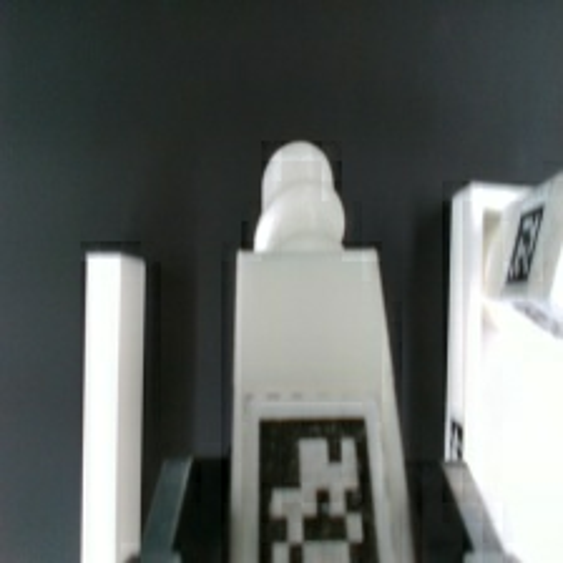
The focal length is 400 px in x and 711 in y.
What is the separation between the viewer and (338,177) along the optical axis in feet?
0.80

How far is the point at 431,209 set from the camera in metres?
0.24

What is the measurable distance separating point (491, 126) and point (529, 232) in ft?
0.23

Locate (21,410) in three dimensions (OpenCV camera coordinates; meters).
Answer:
(-0.173, 0.049, 0.260)

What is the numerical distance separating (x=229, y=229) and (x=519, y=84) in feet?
0.58

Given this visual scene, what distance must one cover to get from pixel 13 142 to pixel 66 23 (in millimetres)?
57

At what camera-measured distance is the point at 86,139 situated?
10.21 inches

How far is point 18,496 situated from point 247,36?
0.736ft

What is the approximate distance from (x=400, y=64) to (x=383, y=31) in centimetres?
1.6

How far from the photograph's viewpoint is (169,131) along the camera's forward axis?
25.5 centimetres

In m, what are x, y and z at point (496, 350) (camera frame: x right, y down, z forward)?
(0.121, 0.024, 0.230)

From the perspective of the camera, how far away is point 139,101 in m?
0.26

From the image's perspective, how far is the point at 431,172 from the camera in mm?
237

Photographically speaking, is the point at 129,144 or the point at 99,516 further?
the point at 129,144

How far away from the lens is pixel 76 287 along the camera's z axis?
0.848 feet

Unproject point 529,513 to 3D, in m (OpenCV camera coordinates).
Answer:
(0.139, 0.076, 0.227)

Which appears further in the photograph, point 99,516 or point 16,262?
point 16,262

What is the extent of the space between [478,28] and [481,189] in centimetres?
5.9

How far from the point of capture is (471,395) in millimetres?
205

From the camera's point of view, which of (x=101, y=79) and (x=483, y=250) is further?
(x=101, y=79)

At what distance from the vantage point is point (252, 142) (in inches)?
9.82
